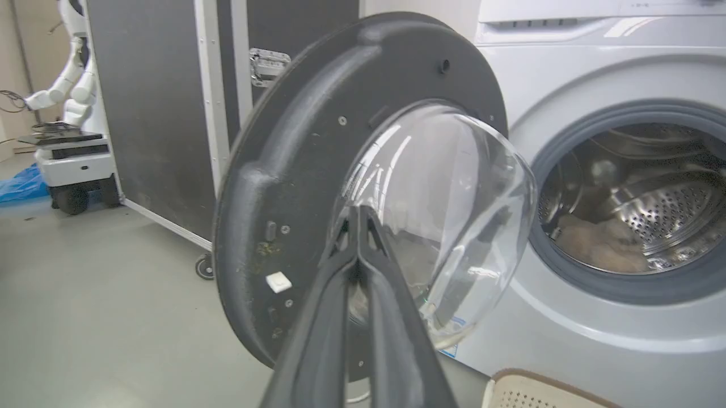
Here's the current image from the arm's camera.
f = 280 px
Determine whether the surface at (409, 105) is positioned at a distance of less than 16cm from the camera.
no
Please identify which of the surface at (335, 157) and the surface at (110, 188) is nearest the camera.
the surface at (335, 157)
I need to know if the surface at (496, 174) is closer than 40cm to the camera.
yes
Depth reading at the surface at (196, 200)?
88.5cm
